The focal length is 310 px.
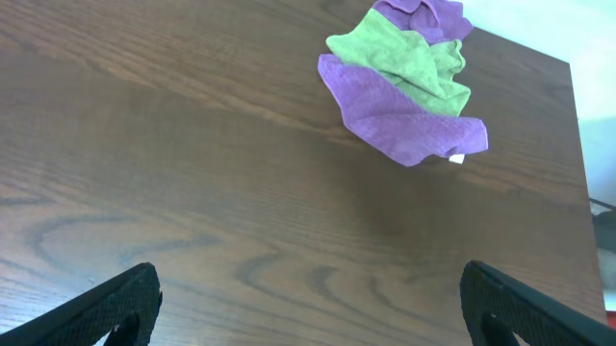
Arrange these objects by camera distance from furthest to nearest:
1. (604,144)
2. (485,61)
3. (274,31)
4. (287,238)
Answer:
(604,144) > (485,61) > (274,31) > (287,238)

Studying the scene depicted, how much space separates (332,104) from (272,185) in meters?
0.17

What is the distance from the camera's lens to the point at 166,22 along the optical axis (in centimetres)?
47.0

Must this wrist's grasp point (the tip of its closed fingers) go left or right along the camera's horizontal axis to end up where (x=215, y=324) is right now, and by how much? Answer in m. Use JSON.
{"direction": "left", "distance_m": 0.105}

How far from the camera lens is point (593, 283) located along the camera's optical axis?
504mm

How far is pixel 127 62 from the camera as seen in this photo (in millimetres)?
436

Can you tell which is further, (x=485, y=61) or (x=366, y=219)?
(x=485, y=61)

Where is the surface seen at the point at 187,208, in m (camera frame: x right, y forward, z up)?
(-0.149, 0.395, -0.046)

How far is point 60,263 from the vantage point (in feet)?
1.14

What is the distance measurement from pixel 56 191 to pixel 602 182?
140.3 centimetres

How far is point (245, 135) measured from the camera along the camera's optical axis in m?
0.44

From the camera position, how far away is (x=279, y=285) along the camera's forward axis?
15.44 inches

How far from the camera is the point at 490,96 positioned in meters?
0.58

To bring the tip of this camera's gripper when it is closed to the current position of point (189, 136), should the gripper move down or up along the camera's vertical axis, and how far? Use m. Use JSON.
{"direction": "up", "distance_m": 0.082}

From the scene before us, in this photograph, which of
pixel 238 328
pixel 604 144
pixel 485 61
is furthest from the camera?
pixel 604 144

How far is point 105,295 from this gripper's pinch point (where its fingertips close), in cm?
5.2

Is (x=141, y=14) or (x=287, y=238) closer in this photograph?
(x=287, y=238)

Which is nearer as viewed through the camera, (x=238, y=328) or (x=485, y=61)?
(x=238, y=328)

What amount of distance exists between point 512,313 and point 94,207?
424mm

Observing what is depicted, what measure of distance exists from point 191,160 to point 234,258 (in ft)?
0.46

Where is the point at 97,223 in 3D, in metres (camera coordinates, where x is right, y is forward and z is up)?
(-0.245, 0.366, -0.061)

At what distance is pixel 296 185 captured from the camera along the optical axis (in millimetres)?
438

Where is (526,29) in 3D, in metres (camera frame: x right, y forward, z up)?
(0.442, 0.616, 0.284)

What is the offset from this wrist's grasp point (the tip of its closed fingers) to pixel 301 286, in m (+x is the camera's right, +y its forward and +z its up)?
(-0.004, 0.303, -0.112)

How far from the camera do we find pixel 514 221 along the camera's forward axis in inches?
19.87

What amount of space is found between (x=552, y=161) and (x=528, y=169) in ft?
0.21

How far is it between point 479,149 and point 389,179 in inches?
5.82
